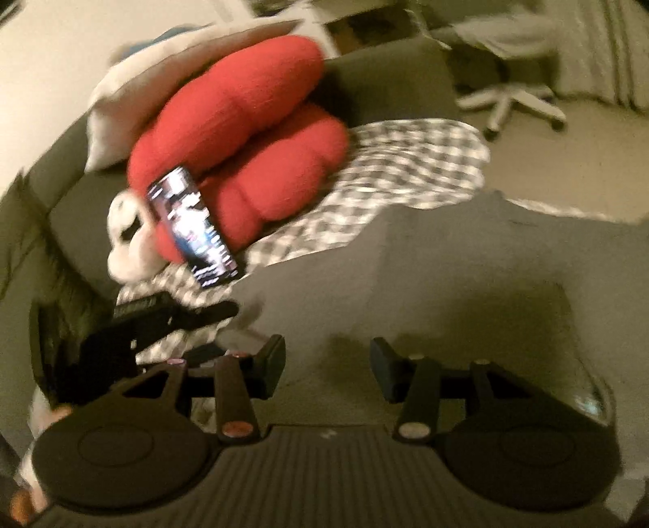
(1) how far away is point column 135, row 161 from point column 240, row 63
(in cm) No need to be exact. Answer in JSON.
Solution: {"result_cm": 19}
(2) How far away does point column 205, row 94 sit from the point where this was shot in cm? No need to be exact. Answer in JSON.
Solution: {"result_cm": 29}
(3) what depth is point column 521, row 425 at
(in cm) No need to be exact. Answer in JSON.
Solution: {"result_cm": 5}
